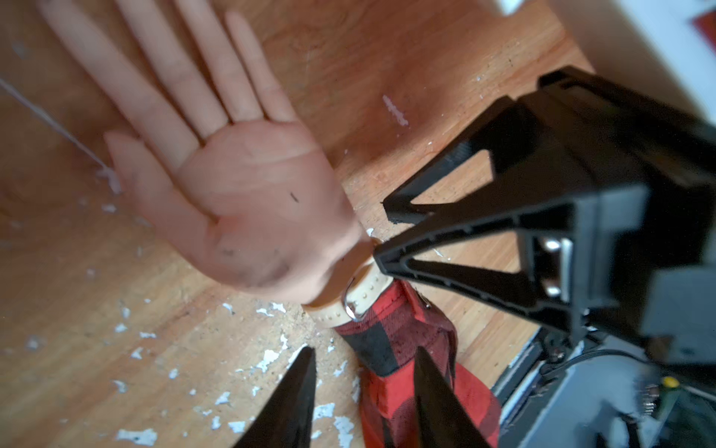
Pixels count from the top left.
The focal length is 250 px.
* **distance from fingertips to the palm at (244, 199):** 3.4 inches.
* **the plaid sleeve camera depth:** 6.0 inches.
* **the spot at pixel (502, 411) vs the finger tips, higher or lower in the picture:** Lower.
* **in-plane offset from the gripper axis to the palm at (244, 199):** 2.3 inches to the left / 1.5 inches up.
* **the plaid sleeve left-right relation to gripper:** Right.
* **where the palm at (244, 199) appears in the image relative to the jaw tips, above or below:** Above.
